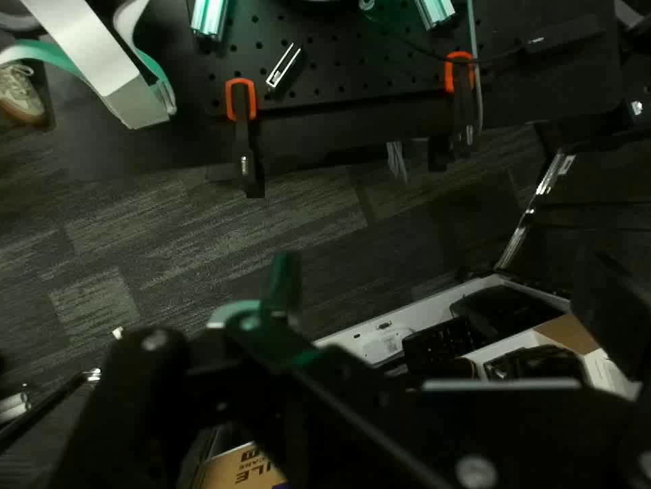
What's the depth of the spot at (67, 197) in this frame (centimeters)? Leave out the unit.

175.2

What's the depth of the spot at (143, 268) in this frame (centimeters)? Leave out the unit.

178.2

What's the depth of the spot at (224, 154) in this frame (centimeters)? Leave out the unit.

56.5

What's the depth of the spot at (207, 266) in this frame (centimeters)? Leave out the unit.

179.6

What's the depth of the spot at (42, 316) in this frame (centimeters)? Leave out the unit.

176.7

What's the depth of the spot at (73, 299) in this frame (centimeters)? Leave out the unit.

177.1

